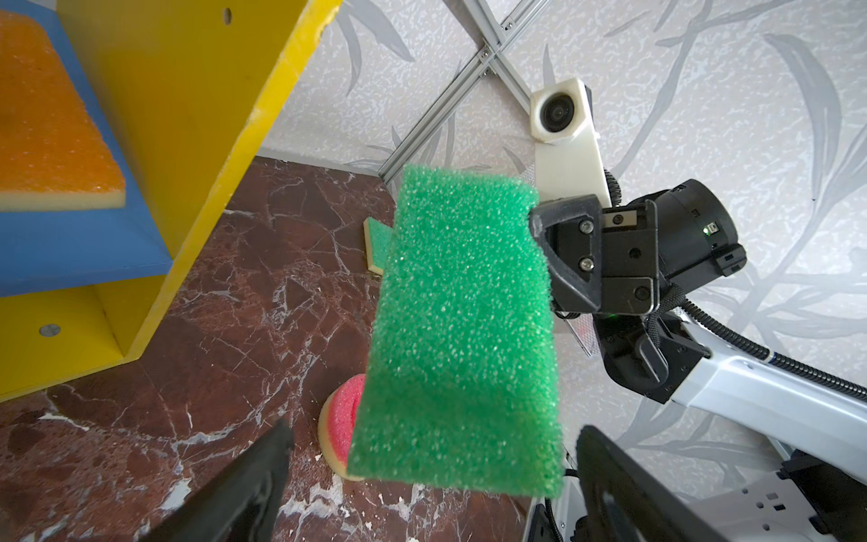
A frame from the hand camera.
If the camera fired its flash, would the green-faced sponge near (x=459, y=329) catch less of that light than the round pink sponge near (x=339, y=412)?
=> no
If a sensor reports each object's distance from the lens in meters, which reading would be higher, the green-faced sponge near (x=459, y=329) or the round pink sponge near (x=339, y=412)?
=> the round pink sponge
